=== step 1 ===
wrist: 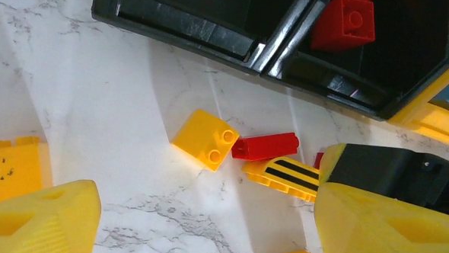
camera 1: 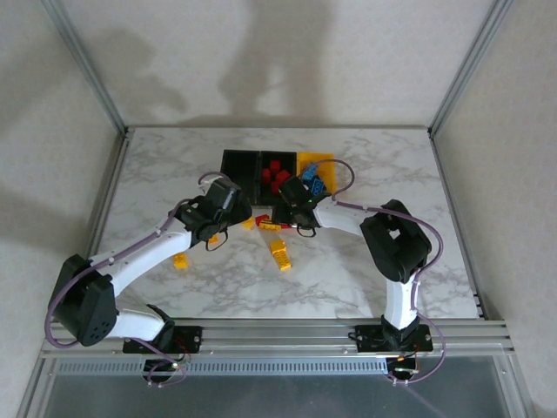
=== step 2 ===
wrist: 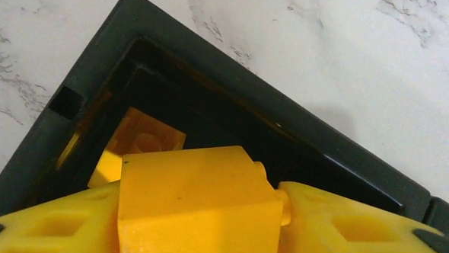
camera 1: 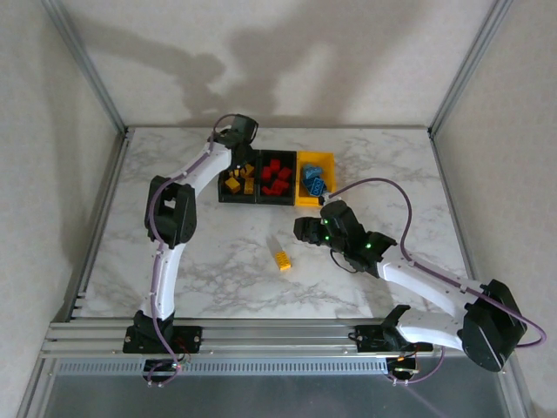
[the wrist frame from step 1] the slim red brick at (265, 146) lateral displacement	Right by 4 centimetres.
